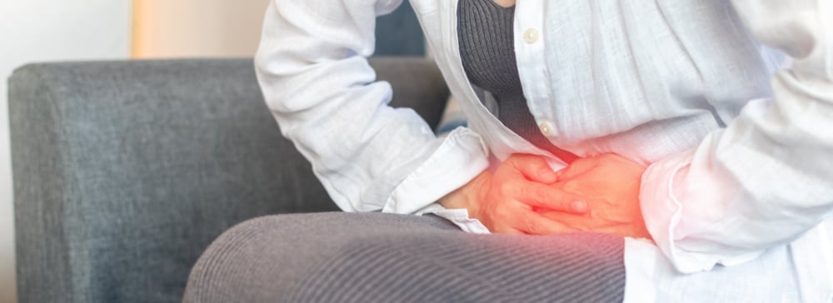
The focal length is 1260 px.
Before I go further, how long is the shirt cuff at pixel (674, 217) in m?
approximately 0.12 metres
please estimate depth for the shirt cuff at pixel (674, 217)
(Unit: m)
approximately 1.31 metres
